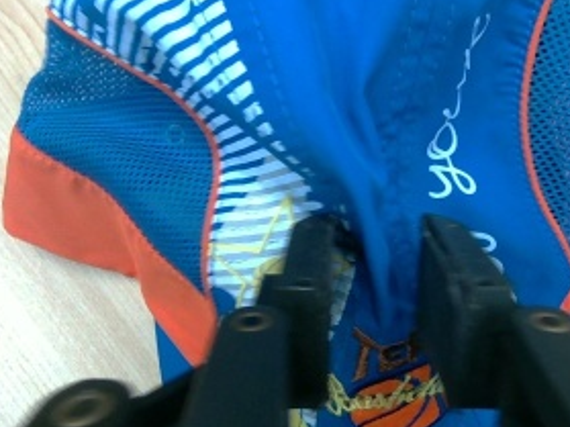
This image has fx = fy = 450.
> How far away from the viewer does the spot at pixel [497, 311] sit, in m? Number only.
0.067
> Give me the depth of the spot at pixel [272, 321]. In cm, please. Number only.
6.8
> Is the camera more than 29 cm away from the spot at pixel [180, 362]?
no
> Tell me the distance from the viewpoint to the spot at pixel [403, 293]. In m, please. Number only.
0.092
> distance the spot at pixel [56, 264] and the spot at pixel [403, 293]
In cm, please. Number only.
13.3
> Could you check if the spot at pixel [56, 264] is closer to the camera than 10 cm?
no
